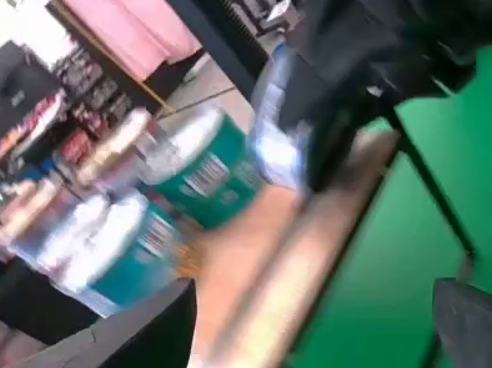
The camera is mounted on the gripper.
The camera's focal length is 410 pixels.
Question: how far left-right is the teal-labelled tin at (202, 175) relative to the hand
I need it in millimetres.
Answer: From here, 69 mm left.

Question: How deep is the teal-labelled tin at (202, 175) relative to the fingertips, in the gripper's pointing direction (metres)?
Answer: Approximately 0.20 m.

